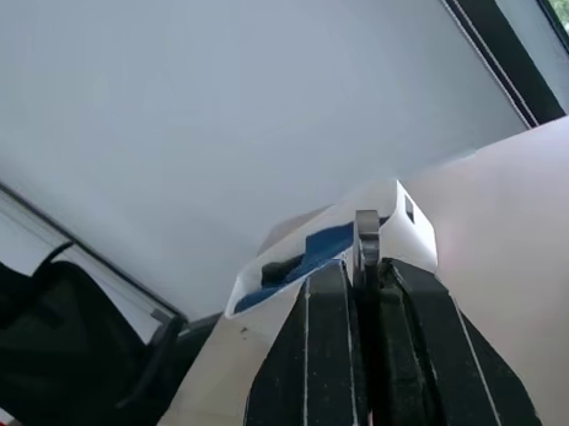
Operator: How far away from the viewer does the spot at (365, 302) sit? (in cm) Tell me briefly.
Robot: About 8.0 centimeters.
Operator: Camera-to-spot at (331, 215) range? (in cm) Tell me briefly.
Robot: It's about 58.6 centimeters away.
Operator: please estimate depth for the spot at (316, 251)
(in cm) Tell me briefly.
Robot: It's 56.4 centimeters away.
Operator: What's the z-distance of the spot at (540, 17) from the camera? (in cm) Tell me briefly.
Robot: 68.2 centimeters from the camera.
